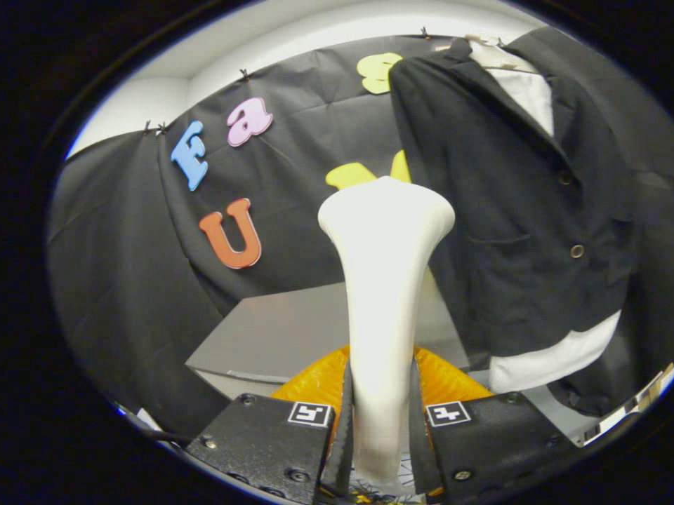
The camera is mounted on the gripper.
What's the camera's distance to the white garment seen at <547, 361>? Report lengths in millimeters. Reply in plain English.
From where the picture was taken, the white garment seen at <547, 361> is about 232 millimeters away.
What's the camera's distance to the garment steamer seen at <384, 280>? Report lengths in millimeters. Reply in plain English.
From where the picture was taken, the garment steamer seen at <384, 280> is about 124 millimeters away.
What's the camera's distance to the point at <357, 361>? Report lengths in millimeters. Reply in plain English.
From where the picture was taken, the point at <357, 361> is about 109 millimeters away.
